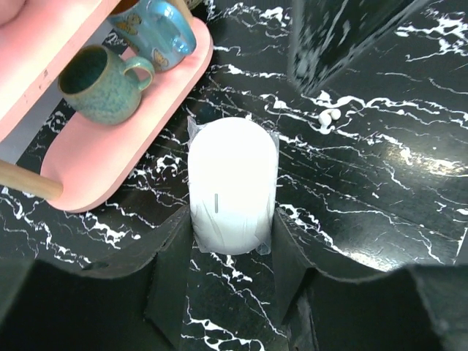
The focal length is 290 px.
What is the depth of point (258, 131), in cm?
11.9
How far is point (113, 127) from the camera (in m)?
0.463
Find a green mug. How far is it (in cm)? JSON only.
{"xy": [99, 85], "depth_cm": 38.5}
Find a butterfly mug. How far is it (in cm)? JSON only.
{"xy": [151, 25], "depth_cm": 39.2}
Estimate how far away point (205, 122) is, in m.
0.451
